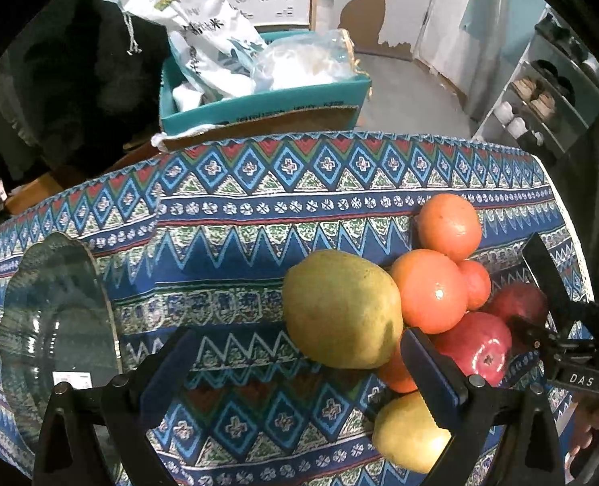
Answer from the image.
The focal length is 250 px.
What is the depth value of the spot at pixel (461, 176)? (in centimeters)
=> Its depth is about 25.2 centimeters.
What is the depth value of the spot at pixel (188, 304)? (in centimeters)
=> Its depth is about 15.8 centimeters.
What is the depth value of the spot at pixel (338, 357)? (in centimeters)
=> Its depth is about 12.8 centimeters.
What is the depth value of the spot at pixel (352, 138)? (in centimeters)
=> Its depth is about 23.9 centimeters.
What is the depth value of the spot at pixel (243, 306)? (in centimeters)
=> Its depth is about 16.8 centimeters.
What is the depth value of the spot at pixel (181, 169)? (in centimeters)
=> Its depth is about 20.0 centimeters.
